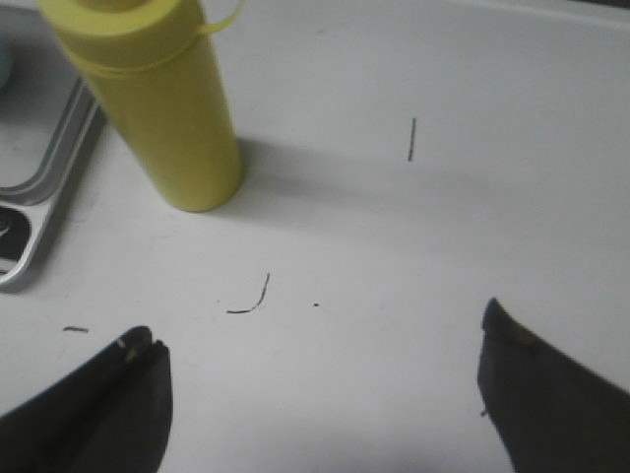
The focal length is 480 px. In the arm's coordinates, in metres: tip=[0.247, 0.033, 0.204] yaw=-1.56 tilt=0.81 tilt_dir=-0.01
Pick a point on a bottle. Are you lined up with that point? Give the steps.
Bottle: pixel (157, 100)
Spot straight below the gripper: (320, 418)
Error right in the image ≈ -0.071 m
Error up in the image ≈ 0.125 m
Image right, in the arm's axes = (cos(yaw), sin(yaw)) = (cos(-1.56), sin(-1.56)) = (0.011, -1.000)
Image up, in the arm's axes = (-sin(yaw), cos(yaw)) = (1.000, 0.011)
Move = error right × image right + error up × image up = -0.071 × (0.011, -1.000) + 0.125 × (1.000, 0.011) = (0.124, 0.072) m
Target = tip + move = (0.247, 0.033) + (0.124, 0.072) = (0.371, 0.105) m
Distance to move = √(0.124² + 0.072²) = 0.143 m
Lined up (within 0.02 m)? 0.143 ≥ 0.02, so no
